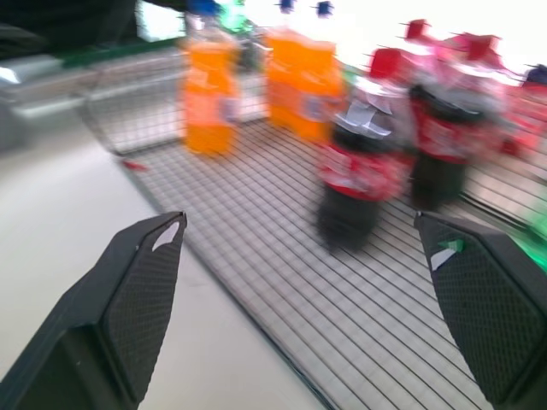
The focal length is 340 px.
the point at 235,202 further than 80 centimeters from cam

No.

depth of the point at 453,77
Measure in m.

The camera is 0.268 meters from the point at 453,77.

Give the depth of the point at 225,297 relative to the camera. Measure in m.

0.248 meters, roughly.

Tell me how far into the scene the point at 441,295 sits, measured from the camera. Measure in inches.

Looks like 3.4 inches.

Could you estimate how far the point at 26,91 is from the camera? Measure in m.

0.392 meters or so.

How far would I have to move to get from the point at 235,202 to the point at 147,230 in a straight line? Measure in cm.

approx 26.4 centimeters

